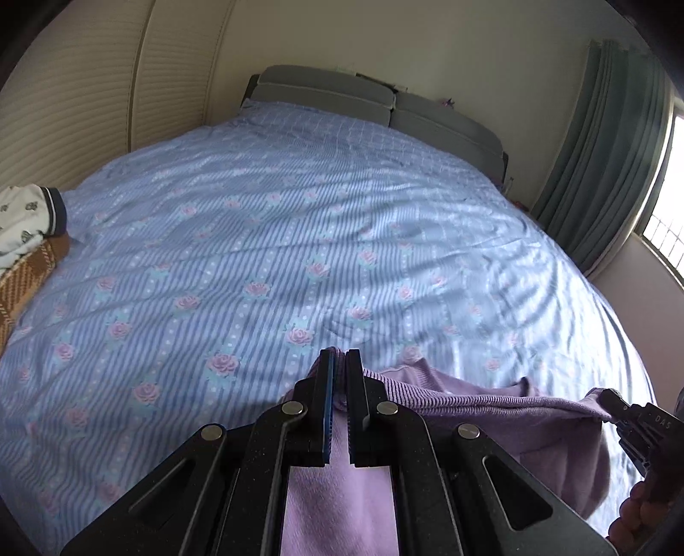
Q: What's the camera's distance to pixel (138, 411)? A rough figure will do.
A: approximately 0.13 metres
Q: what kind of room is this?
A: a bedroom
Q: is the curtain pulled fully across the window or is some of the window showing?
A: Some of the window is showing, with the curtain gathered to its left.
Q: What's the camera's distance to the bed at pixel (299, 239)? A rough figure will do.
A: approximately 0.31 metres
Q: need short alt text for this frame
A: Wrist-cam view of black grippers handling a purple garment on a bed with blue striped floral bedding.
